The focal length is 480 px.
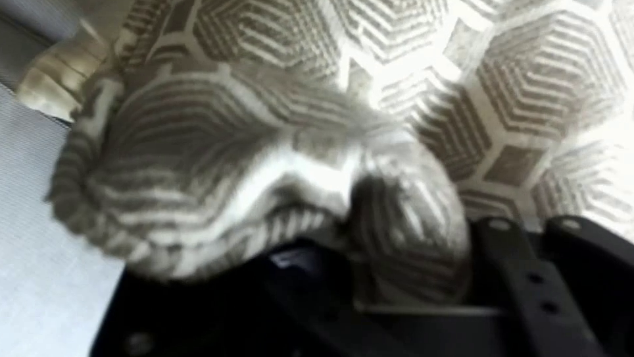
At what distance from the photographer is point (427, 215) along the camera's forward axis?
0.332ft

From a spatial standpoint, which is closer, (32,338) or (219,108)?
(219,108)

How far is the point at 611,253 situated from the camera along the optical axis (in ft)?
0.366

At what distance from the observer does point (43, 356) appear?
0.389 metres

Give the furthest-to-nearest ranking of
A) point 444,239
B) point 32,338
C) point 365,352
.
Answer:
point 32,338 → point 444,239 → point 365,352

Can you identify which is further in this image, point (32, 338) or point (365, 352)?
point (32, 338)

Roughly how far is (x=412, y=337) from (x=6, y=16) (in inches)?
15.82

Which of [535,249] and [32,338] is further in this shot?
[32,338]

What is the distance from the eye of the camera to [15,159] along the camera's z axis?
1.093 feet

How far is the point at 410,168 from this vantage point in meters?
0.100

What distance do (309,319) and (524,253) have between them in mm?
50

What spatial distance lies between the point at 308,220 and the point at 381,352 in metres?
0.029

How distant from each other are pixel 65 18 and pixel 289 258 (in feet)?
1.142

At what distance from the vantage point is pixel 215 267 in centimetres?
9.0

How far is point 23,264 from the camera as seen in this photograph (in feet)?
1.173

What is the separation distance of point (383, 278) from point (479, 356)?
23mm

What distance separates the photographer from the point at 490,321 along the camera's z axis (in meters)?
0.091

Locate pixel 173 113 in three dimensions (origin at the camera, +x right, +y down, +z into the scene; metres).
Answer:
(-0.028, -0.013, 0.091)

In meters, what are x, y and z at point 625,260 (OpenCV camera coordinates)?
(0.066, 0.017, 0.110)

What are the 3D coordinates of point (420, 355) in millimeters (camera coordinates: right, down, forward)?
(16, 28, 79)

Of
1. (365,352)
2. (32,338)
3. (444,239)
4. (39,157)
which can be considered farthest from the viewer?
(32,338)

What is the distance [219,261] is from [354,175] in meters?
0.031

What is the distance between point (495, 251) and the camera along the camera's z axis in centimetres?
10.8
